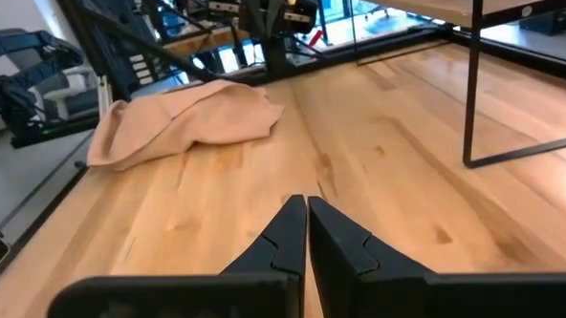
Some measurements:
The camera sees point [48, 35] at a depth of 746 millimeters.
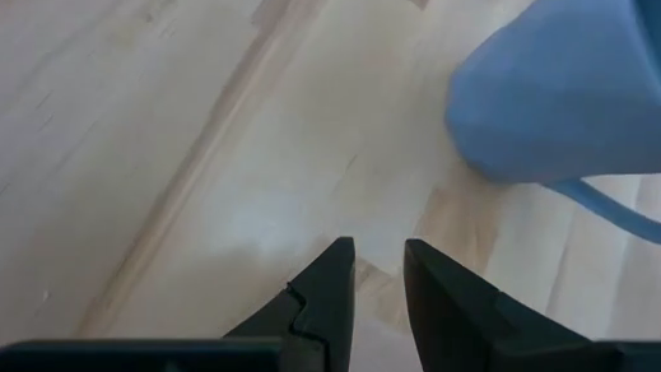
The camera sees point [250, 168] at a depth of 167 millimeters.
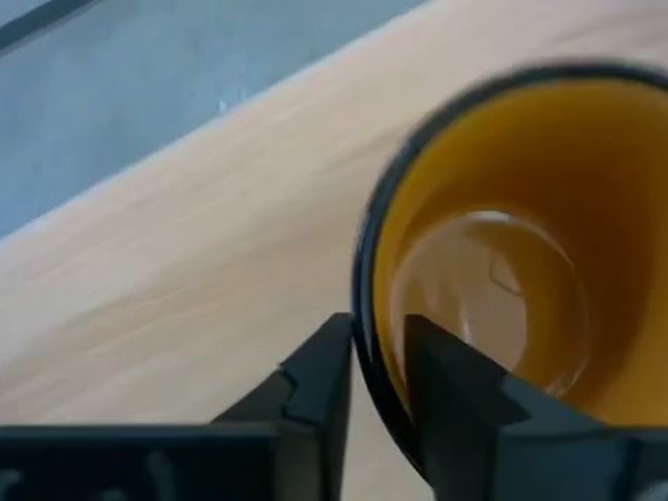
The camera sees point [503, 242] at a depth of 142 millimeters.
